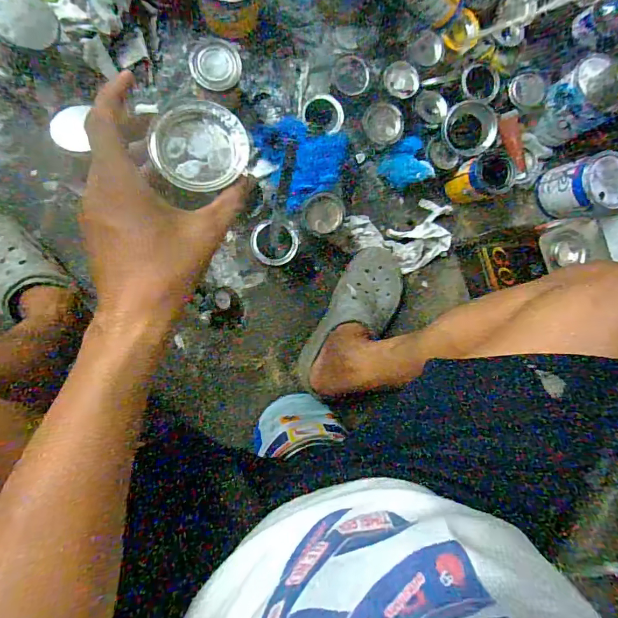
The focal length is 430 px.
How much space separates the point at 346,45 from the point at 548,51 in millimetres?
368

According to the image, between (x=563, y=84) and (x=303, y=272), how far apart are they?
0.561 meters

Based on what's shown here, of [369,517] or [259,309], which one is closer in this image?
[369,517]

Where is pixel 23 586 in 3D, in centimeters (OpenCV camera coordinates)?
(-16.0, 15.4, 25.9)

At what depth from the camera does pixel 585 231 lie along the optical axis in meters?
0.615

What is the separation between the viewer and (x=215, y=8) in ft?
2.268

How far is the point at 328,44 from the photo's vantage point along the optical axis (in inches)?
29.28

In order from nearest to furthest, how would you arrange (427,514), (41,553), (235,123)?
(41,553) < (235,123) < (427,514)

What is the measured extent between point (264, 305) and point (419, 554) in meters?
0.527

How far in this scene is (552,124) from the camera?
751 millimetres

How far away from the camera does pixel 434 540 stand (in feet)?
1.118

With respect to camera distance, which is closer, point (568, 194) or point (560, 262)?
point (560, 262)

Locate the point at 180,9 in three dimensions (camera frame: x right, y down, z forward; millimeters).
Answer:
(-216, -504, 681)

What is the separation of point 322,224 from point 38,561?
554mm

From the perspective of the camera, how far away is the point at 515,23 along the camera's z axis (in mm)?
707

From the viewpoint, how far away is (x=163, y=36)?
692mm

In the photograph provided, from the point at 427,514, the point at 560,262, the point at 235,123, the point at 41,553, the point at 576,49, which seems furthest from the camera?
the point at 576,49

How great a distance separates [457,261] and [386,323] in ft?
0.690

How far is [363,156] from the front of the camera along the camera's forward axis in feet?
2.565

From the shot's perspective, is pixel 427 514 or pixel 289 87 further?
pixel 289 87

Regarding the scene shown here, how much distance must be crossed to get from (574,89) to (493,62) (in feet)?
0.473

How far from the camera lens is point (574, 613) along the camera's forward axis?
285 mm

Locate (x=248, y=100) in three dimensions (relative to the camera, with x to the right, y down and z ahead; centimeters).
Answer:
(-10.7, -37.3, 73.4)
